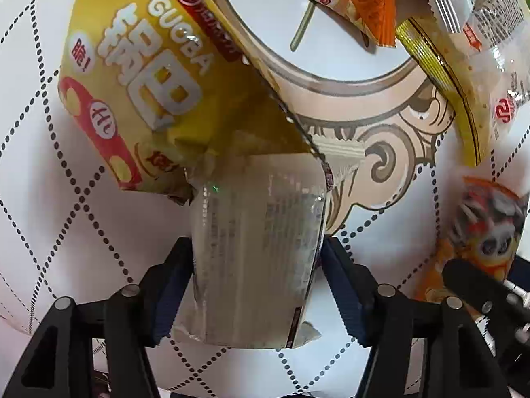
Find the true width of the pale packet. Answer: 4.6 cm
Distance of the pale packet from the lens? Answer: 8.6 cm
